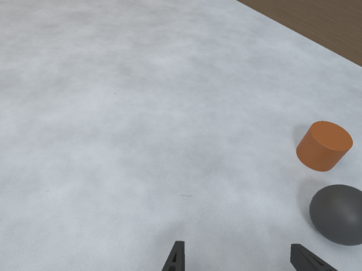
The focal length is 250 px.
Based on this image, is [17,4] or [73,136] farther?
[17,4]

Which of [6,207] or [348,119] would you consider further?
[348,119]

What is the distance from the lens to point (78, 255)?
16.9 cm

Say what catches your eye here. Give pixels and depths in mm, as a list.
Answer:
- cylinder (324,145): 213 mm
- ball (338,214): 165 mm

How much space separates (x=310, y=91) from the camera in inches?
12.59

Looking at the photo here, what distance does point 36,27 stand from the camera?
1.242 ft

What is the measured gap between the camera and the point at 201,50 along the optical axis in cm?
36.9

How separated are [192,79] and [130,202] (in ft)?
0.602

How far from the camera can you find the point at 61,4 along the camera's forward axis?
1.453 feet

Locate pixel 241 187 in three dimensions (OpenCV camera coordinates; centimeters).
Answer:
(5.2, 4.5, 21.5)

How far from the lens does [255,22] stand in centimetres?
45.5

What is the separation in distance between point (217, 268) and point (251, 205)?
5.8 cm

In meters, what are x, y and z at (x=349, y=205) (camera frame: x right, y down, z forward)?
(0.112, 0.046, 0.164)

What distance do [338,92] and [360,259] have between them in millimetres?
218

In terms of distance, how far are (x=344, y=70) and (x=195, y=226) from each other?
1.086ft

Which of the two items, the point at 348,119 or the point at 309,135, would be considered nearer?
the point at 309,135

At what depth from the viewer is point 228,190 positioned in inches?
8.35

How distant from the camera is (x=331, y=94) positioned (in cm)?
31.9
